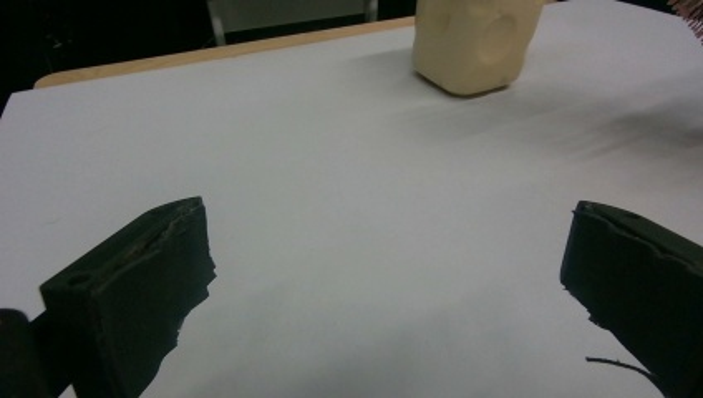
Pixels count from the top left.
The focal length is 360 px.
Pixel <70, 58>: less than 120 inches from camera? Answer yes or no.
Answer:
yes
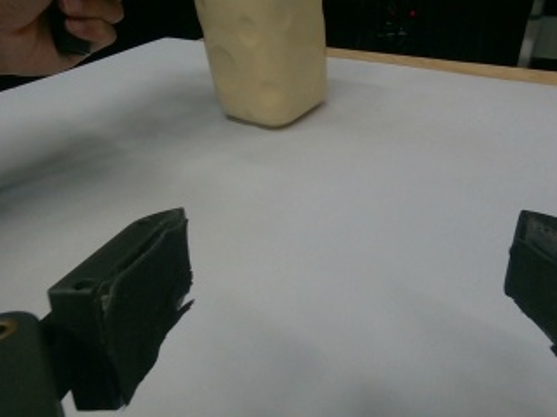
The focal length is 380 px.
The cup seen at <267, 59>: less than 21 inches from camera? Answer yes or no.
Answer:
yes
